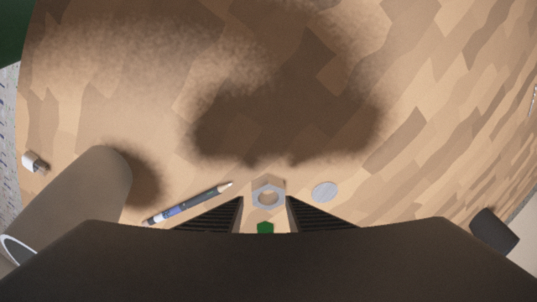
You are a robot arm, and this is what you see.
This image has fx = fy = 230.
What is the current distance between the fingertips and the nut seen at (x=268, y=199)? Roughly is fine. Use a full sentence.
Distance from the claw tips to the nut seen at (x=268, y=199) is estimated at 5 centimeters.

how far is the plug in front of gripper along the direction its pointing
Roughly is fine. Use a full sentence.
Along where the gripper points, the separation between its tips and the plug is 1 centimeter.

What forward advance puts the fingertips level with the cup seen at (x=493, y=231)? Roughly is fine. Use a full sentence.
Projected onto the approach axis, the distance from the fingertips to the cup seen at (x=493, y=231) comes to 7 centimeters.

left or right to line up w/ the cup seen at (x=70, y=202)? Use a full sentence.
Relative to my fingers, the cup seen at (x=70, y=202) is on my left.

fingers to the pen how far
Roughly is fine. Tell me briefly.
Distance from the fingertips to the pen: 8 centimeters.

which one closer to gripper, the point at (x=35, y=166) or the point at (x=359, y=147)? Use a full sentence.
Of the two candidates, the point at (x=35, y=166) and the point at (x=359, y=147), the one nearest the TCP is the point at (x=359, y=147).

